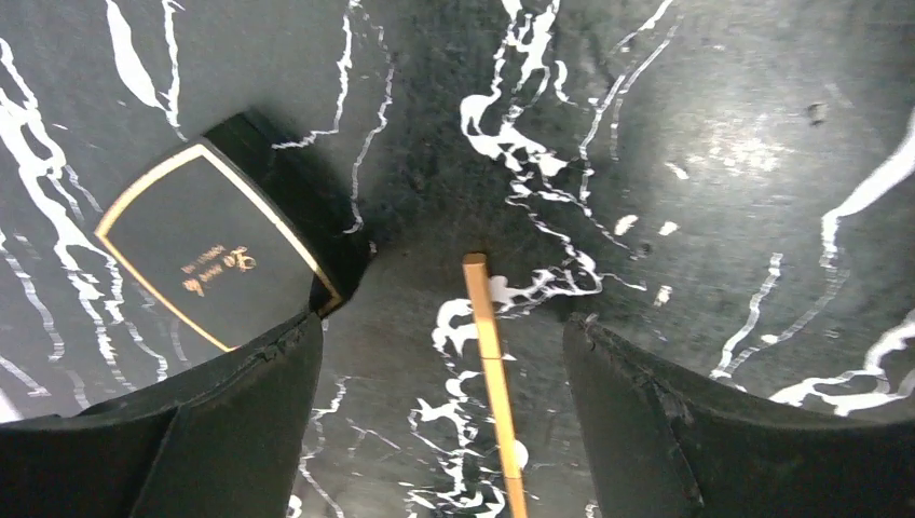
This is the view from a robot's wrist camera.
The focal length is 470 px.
<question>If someone wants the gripper to touch the compact, which way, left or right, should they move it in the camera's view?</question>
<answer>left</answer>
<question>Which side of the gripper, right or left, faces toward the compact in the camera image?</question>
<answer>left</answer>
